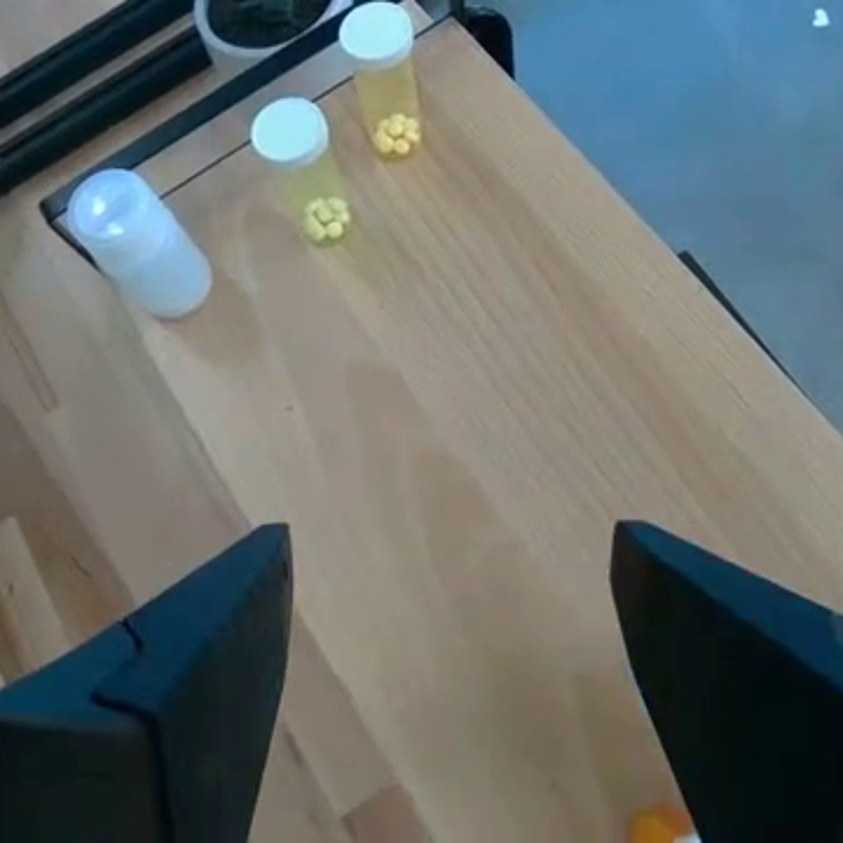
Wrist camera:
Operator: does the gripper need to shift left to line up with the cap @ (291, 129)
Robot: yep
Operator: What left-right and up-down translation of the end effector aligns it with the small white bottle @ (129, 232), leaving depth alone? Answer in centimeters.
Robot: 10.4 cm to the left and 2.4 cm up in the tool frame.
Operator: How far ahead, along the approach direction, is the small white bottle @ (129, 232) from the gripper fingers? Answer in centimeters.
Robot: 17.9 cm forward.
Operator: How far away along the pointing direction is the cap @ (291, 129) from the gripper fingertips? Answer in centimeters.
Robot: About 18.4 cm.
